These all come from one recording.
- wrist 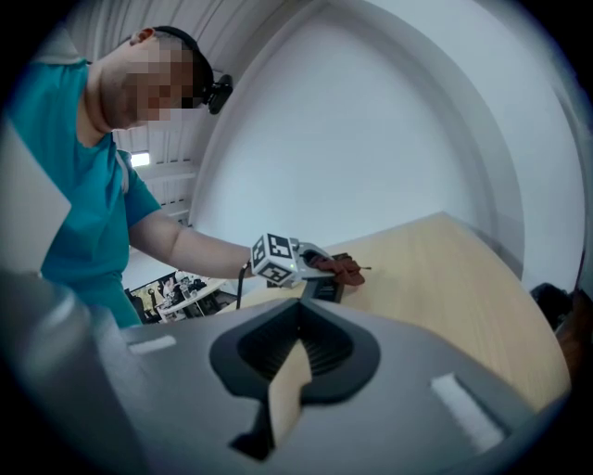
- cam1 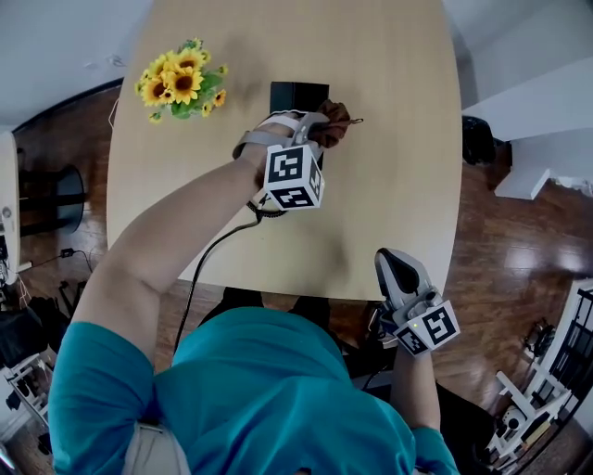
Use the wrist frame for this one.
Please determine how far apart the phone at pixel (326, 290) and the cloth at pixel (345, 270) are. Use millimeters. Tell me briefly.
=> 69 millimetres
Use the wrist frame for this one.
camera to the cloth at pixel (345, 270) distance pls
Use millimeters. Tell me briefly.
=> Maybe 321 millimetres.
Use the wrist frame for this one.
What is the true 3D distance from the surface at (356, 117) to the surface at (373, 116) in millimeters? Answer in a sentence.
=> It's about 96 millimetres.
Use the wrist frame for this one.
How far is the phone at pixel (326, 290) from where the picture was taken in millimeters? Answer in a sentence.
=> It's about 330 millimetres away.
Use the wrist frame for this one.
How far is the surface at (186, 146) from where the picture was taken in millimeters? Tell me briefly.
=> 1754 millimetres.
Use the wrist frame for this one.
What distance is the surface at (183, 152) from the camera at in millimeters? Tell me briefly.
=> Approximately 1825 millimetres.
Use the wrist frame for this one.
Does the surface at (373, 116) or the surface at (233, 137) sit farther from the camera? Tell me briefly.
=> The surface at (233, 137), I'd say.
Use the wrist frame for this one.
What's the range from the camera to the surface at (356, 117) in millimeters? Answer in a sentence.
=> The depth is 629 millimetres.
